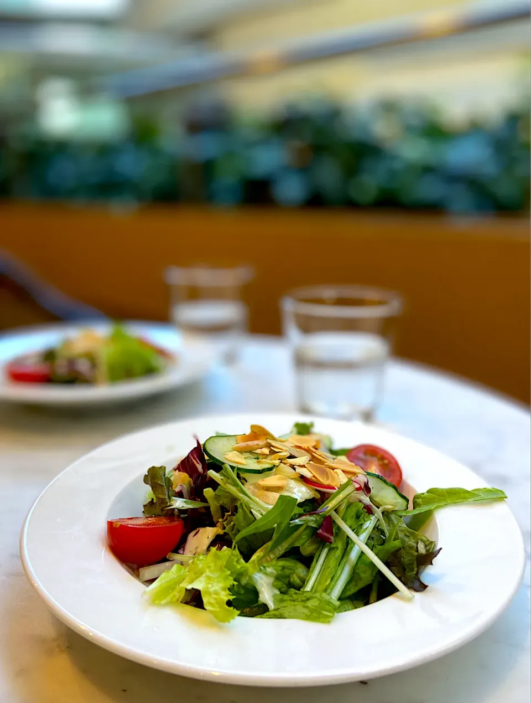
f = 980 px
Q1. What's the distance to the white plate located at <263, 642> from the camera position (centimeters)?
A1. about 45.3 centimeters

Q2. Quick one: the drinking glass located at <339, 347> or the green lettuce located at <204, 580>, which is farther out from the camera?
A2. the drinking glass

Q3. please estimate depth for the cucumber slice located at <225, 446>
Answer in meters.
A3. about 0.561 meters

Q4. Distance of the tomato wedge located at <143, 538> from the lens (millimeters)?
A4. about 521 millimeters

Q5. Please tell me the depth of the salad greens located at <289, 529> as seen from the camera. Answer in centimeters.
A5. about 51.2 centimeters

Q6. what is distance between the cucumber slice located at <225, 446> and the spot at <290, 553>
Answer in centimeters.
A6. about 7.5 centimeters

